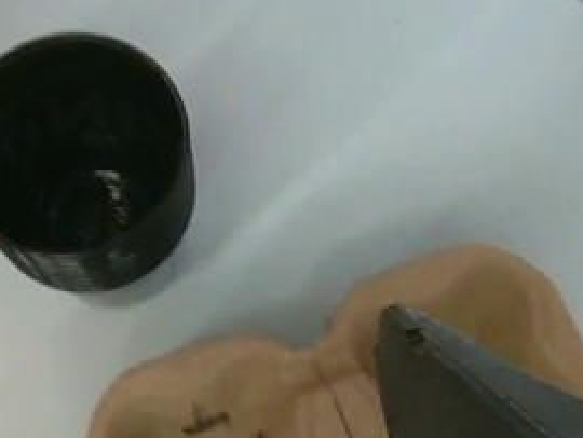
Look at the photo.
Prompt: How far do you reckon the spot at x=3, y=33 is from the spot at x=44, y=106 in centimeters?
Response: That's roughly 15.7 centimetres.

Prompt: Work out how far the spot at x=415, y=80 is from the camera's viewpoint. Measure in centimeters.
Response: About 47.8 centimetres from the camera.

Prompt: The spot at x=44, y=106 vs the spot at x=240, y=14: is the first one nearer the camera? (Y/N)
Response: Y

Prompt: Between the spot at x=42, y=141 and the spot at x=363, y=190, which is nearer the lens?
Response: Pretty sure it's the spot at x=42, y=141.

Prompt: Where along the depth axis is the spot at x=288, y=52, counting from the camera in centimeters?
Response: It's about 47.8 centimetres away.

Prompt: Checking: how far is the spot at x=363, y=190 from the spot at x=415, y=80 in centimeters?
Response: Close to 7.2 centimetres.

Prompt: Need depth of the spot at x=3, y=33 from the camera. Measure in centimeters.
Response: The spot at x=3, y=33 sits about 46.9 centimetres away.

